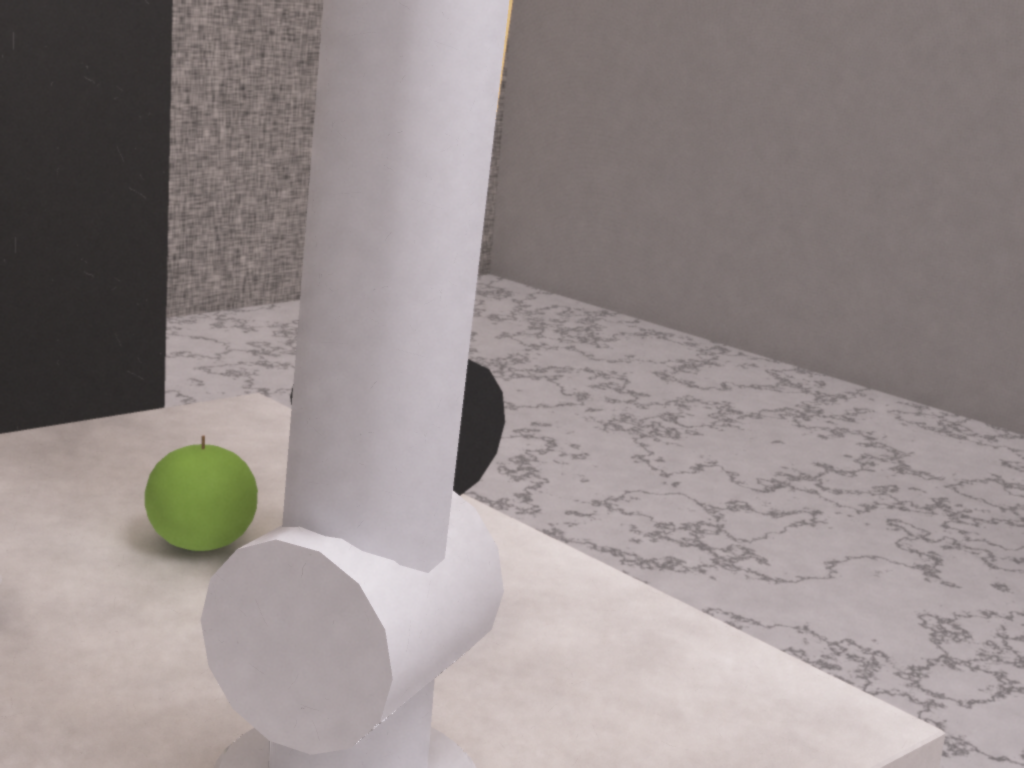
From the camera's viewpoint, the farther of the point at (463, 587) and the point at (51, 342) is the point at (51, 342).
The distance of the point at (324, 186) from the point at (463, 587) is about 8 inches.
Along the camera's viewing axis, the point at (324, 186) is 26 inches out.
Of the point at (225, 516) and the point at (262, 747), the camera is farther from the point at (225, 516).
The point at (438, 610) appears at a camera distance of 28 inches.
